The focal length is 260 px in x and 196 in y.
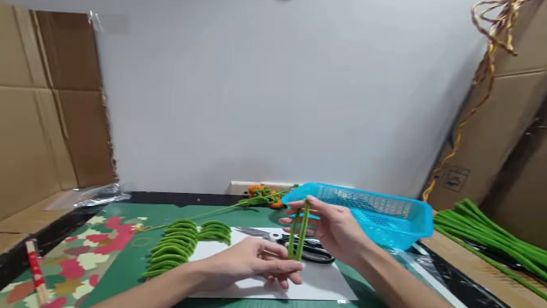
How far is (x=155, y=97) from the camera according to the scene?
2.045ft

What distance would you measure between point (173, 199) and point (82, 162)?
28.0 centimetres

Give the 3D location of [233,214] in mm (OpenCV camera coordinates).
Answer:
(-95, 191, 585)

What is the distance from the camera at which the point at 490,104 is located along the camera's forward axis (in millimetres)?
630

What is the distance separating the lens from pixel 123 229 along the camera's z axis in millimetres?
463

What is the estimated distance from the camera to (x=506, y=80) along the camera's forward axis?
23.30 inches

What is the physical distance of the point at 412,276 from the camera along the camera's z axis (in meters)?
0.328

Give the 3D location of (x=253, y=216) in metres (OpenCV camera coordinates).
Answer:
(-0.049, 0.196, 0.586)

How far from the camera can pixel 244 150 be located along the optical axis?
70.3 cm

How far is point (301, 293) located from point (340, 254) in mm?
93

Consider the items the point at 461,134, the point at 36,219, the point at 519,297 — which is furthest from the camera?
the point at 461,134

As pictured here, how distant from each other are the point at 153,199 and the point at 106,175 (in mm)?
175

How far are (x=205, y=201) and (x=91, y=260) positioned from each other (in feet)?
1.045

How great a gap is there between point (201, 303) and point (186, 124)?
520mm

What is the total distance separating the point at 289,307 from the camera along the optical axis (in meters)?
0.321

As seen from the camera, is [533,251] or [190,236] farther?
[533,251]

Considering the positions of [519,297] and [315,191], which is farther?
[315,191]

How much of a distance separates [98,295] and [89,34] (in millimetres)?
670

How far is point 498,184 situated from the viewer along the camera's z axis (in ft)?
1.942

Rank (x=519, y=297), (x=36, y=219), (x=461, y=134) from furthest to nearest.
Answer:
(x=461, y=134) → (x=36, y=219) → (x=519, y=297)

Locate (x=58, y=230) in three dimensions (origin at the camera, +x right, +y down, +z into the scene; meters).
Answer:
(-0.421, 0.199, 0.435)

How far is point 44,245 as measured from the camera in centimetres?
38.6
